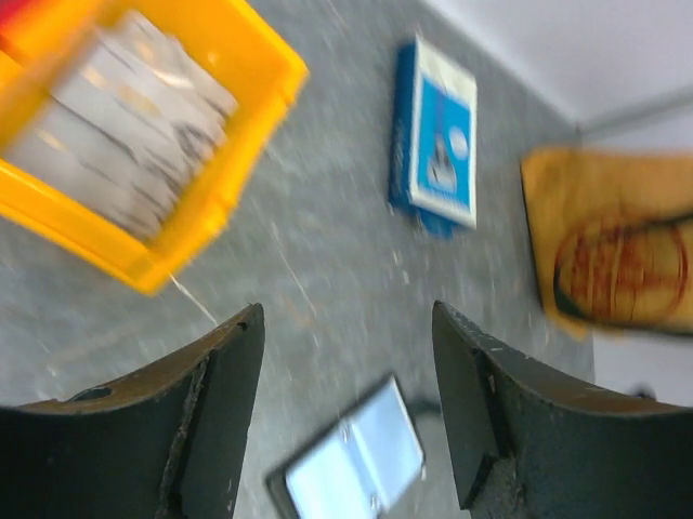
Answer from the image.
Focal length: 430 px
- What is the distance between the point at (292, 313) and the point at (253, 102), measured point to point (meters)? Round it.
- 0.17 meters.
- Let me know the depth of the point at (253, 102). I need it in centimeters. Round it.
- 31 centimeters.
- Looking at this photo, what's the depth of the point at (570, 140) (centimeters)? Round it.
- 79 centimeters.
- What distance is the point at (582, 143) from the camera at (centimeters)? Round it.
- 83 centimeters.
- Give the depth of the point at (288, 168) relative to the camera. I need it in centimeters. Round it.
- 37 centimeters.
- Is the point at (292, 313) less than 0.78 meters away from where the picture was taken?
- Yes.
